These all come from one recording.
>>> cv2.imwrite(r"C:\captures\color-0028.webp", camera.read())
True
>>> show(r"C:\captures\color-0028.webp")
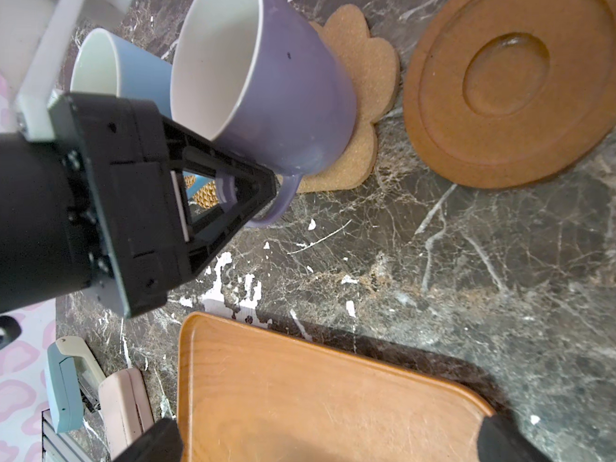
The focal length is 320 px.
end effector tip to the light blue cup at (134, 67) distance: 23.2 cm
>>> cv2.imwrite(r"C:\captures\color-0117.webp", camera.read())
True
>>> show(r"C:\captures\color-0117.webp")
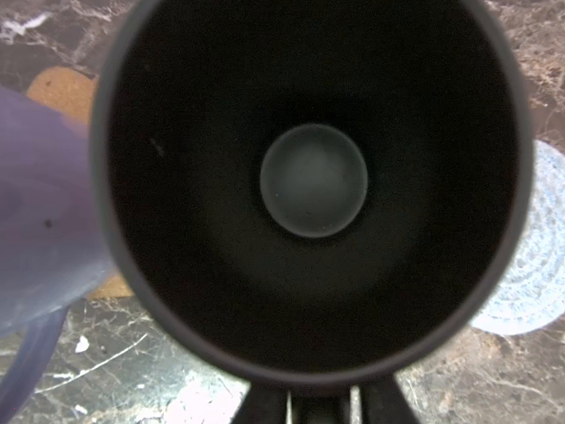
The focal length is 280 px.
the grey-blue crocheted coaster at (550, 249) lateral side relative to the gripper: right
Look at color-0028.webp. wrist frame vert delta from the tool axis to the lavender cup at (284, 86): up: 8.8 cm
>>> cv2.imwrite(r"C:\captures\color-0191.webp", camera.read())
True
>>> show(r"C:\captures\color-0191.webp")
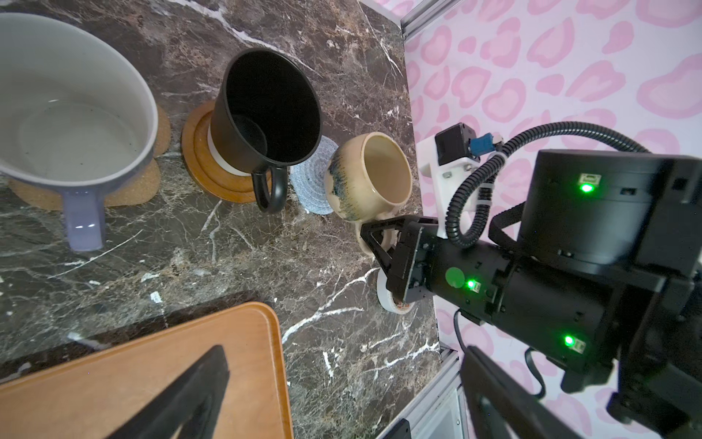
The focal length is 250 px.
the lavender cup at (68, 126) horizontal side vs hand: left
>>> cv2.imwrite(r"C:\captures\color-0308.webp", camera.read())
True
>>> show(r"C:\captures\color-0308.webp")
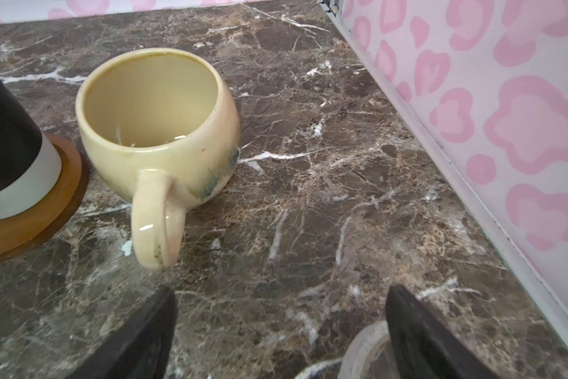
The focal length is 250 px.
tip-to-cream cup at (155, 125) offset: left: 9.9 cm / up: 1.5 cm / forward: 13.4 cm
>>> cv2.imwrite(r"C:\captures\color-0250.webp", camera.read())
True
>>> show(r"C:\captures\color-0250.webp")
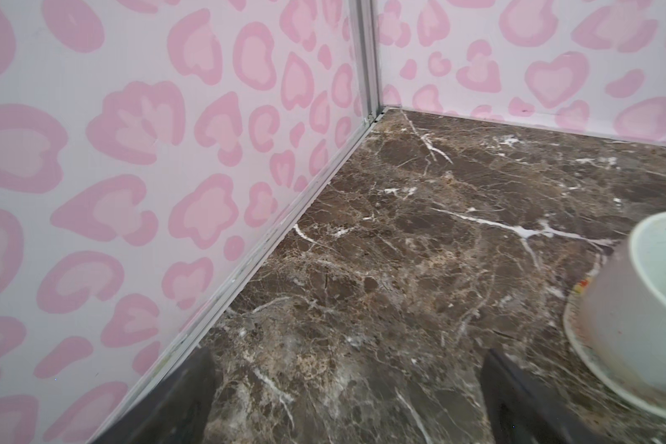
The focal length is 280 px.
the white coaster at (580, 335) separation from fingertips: 24.3 cm
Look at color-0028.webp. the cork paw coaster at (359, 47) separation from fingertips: 22.2 cm
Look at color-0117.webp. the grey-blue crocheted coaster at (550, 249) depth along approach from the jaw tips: 6.8 cm
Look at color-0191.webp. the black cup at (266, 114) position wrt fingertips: left: 7.9 cm / up: 6.3 cm / forward: 23.0 cm
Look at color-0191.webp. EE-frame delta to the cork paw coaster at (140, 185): left: 18.2 cm / up: 1.2 cm / forward: 15.5 cm
